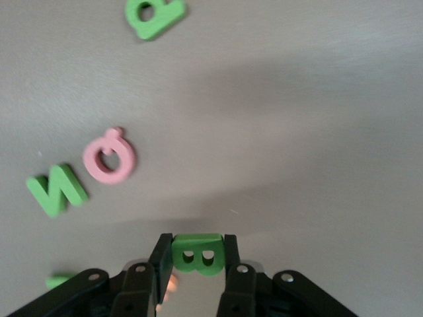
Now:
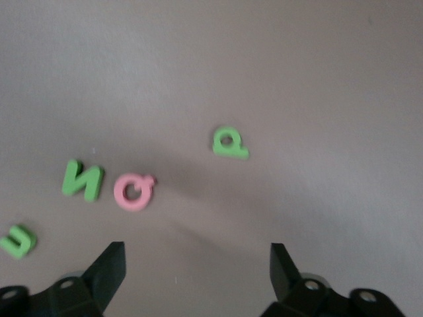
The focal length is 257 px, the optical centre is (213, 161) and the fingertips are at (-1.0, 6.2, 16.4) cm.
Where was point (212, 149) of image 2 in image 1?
[140, 37]
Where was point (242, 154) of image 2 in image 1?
[177, 10]
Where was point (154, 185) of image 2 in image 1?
[121, 133]
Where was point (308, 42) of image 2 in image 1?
out of view
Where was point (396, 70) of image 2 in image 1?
out of view
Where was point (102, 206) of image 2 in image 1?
[98, 199]
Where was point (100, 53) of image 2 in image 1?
out of view
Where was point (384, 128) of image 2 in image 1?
out of view
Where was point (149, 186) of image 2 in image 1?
[117, 139]
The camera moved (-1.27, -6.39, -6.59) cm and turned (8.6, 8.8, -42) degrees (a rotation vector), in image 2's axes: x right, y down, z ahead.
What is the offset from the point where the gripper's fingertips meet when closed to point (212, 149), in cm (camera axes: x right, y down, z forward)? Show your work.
Same point in image 1: (140, 37)
Lens distortion: small
With the camera's turn undone = (140, 37) rotated by (-8.6, -8.8, 42) degrees = (192, 47)
Shift in y = 47 - 149 = -102 px
Pixels from centre = 47 - 161 = -114 px
Depth = (focal length * move down - pixels from centre * move ahead) / shift = (257 * (-6.39) - (-114) * (-6.59)) / (-102) = (-1642.23 - 751.26) / (-102) = -2393.49 / (-102) = 23.5 cm
Right of the camera = (x - centre x) * depth / focal length = (212 - 213) * 23.5 / 257 = -0.1 cm
Down from the camera = (y - centre y) * depth / focal length = (149 - 161) * 23.5 / 257 = -1.1 cm
From the fingertips = (right, down, depth) - fingertips = (-0.1, -1.1, 23.5) - (-1.0, 6.2, 16.4) = (0.9, -7.3, 7.1) cm
Between the fingers? no
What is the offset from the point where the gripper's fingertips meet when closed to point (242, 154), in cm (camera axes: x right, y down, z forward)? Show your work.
Same point in image 1: (177, 10)
Lens distortion: small
With the camera's turn undone = (177, 10) rotated by (-8.6, -8.8, 42) degrees = (234, 55)
Shift in y = 55 - 154 = -99 px
Pixels from centre = 55 - 161 = -106 px
Depth = (focal length * move down - pixels from centre * move ahead) / shift = (257 * (-6.39) - (-106) * (-6.59)) / (-99) = (-1642.23 - 698.54) / (-99) = -2340.77 / (-99) = 23.6 cm
Right of the camera = (x - centre x) * depth / focal length = (242 - 213) * 23.6 / 257 = 2.7 cm
Down from the camera = (y - centre y) * depth / focal length = (154 - 161) * 23.6 / 257 = -0.6 cm
From the fingertips = (right, down, depth) - fingertips = (2.7, -0.6, 23.6) - (-1.0, 6.2, 16.4) = (3.7, -6.8, 7.2) cm
Between the fingers? no
